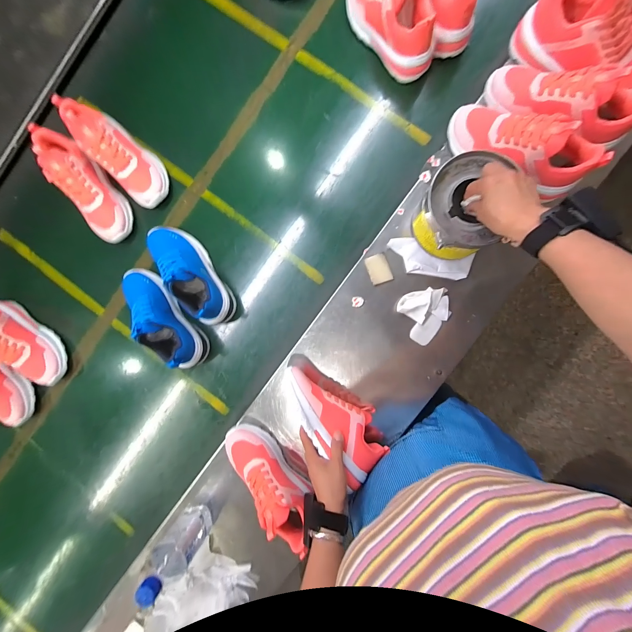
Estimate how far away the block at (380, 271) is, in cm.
53.4
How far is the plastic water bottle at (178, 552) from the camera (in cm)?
49.2
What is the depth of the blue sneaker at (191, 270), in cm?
54.5
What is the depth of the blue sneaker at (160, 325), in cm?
53.9
